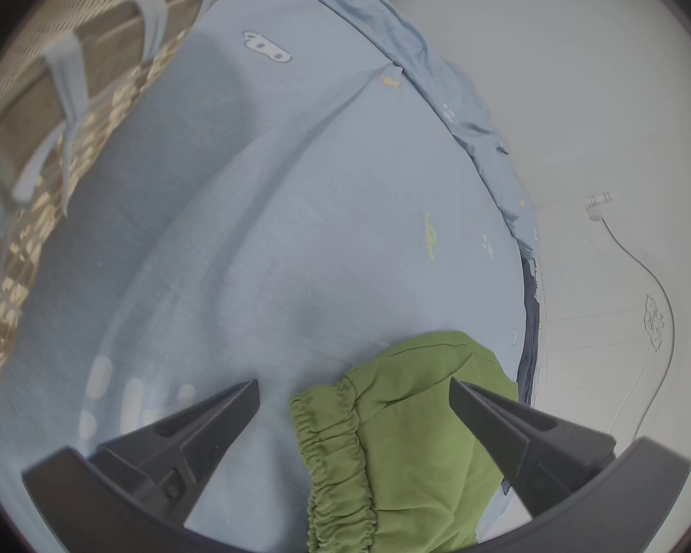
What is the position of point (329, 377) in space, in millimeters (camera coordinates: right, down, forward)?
(-9, 52, 101)

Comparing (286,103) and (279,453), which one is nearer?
(279,453)

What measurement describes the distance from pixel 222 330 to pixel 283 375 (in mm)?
33

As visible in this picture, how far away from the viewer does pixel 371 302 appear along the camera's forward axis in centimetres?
12.8

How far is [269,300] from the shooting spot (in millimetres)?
91

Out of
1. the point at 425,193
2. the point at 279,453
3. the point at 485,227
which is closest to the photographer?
the point at 279,453

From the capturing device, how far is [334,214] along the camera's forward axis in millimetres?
123

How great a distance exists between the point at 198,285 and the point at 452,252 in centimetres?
22.9

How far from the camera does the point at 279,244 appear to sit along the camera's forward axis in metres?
0.099

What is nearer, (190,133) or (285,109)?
(190,133)

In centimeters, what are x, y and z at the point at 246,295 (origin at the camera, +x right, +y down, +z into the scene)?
(-4.2, 0.8, 8.5)

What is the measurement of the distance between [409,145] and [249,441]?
28.0cm

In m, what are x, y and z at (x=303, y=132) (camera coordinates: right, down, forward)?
(-0.028, -0.094, 0.120)

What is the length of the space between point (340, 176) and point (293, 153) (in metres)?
0.034

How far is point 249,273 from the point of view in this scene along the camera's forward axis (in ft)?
0.286

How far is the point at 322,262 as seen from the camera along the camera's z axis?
11.2 centimetres

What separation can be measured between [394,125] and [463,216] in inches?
6.03

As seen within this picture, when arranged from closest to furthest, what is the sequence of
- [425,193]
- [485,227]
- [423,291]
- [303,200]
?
1. [303,200]
2. [423,291]
3. [425,193]
4. [485,227]

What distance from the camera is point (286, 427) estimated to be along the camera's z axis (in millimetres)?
81

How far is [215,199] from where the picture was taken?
8.2 centimetres

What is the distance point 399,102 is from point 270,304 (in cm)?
29.8

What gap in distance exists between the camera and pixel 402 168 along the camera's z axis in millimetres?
183

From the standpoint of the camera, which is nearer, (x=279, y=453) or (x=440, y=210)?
(x=279, y=453)
